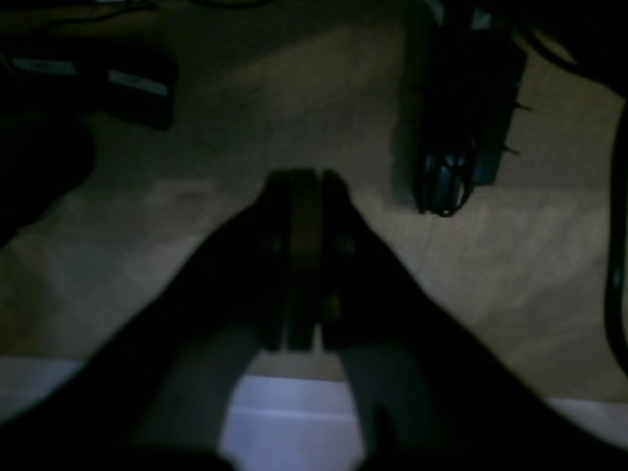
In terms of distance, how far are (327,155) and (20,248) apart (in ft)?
2.380

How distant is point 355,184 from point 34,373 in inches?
42.61

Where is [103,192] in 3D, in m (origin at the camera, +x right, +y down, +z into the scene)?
(-0.416, -0.086, 0.825)

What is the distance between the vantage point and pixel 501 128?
2.174 ft

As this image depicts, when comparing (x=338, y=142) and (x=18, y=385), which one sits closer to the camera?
(x=338, y=142)

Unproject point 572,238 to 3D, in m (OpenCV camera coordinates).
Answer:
(0.506, 0.005, 0.864)

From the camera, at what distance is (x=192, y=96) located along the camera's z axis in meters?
0.690

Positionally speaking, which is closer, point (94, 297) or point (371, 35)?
point (371, 35)

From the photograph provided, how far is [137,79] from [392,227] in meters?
0.517

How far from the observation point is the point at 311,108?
69.8 cm

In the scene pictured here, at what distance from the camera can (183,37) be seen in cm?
62.9

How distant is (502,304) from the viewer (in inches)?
38.31

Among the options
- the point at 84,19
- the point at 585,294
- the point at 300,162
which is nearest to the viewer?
the point at 84,19

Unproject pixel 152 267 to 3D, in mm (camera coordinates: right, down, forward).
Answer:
(-362, 72, 944)

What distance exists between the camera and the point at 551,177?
77.9 centimetres

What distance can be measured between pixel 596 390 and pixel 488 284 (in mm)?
536

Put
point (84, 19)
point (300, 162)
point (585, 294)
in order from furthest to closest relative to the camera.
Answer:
point (585, 294), point (300, 162), point (84, 19)

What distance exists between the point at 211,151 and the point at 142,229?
25.3 cm

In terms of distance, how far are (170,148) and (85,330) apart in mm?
635

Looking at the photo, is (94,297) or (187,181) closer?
(187,181)

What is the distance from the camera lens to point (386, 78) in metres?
0.663

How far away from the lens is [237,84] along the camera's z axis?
2.218ft

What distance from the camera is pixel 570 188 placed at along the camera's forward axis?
792 millimetres
